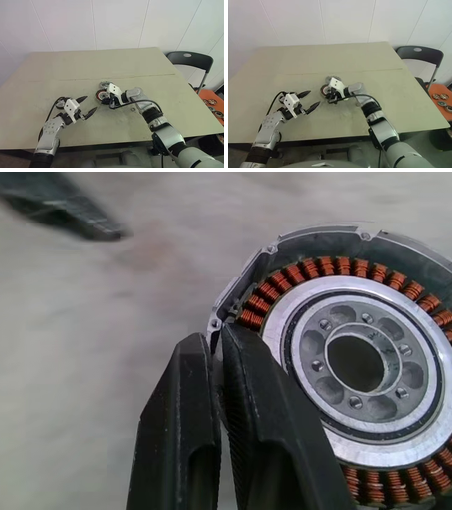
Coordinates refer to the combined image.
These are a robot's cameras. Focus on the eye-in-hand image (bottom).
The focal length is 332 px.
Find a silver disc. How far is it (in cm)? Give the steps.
Location: (356, 368)
Edges: (317, 279), (428, 455)
Apparent size = √((428 − 317)² + (455 − 279)²) = 208 px
Physical size ≈ 5.7 cm
Distance = focal length × physical size / apparent size = 332 × 5.7 / 208 = 9.1 cm
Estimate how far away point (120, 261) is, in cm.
15.1
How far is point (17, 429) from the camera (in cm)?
11.3
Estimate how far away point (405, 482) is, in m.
0.082
